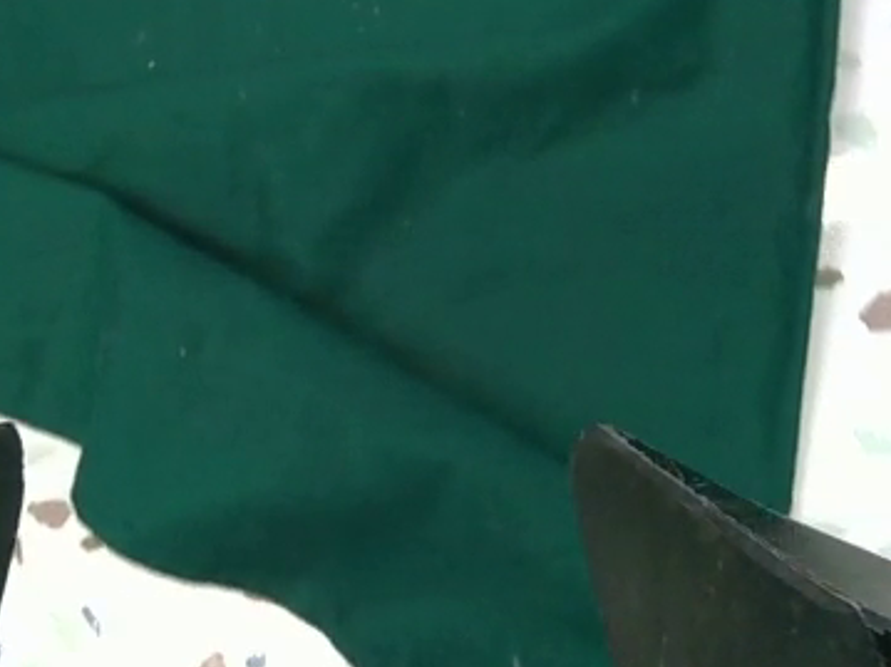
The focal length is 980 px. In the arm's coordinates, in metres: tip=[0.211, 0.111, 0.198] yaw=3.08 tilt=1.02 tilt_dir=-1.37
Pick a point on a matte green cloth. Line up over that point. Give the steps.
Matte green cloth: pixel (366, 152)
Going straight down, the gripper lands at: (514, 438)
Error right in the image ≈ -0.050 m
Error up in the image ≈ 0.098 m
Image right, in the arm's axes = (cos(yaw), sin(yaw)) = (cos(3.08), sin(3.08)) = (-0.998, 0.062)
Image up, in the arm's axes = (-sin(yaw), cos(yaw)) = (-0.062, -0.998)
Move = error right · image right + error up · image up = -0.050 · (-0.998, 0.062) + 0.098 · (-0.062, -0.998) = (0.044, -0.101) m
Goal = tip + move = (0.211, 0.111) + (0.044, -0.101) = (0.255, 0.010) m
Length of the move = √(0.044² + (-0.101)²) = 0.110 m
Lined up before the move (within 0.02 m)? 0.110 ≥ 0.02, so no
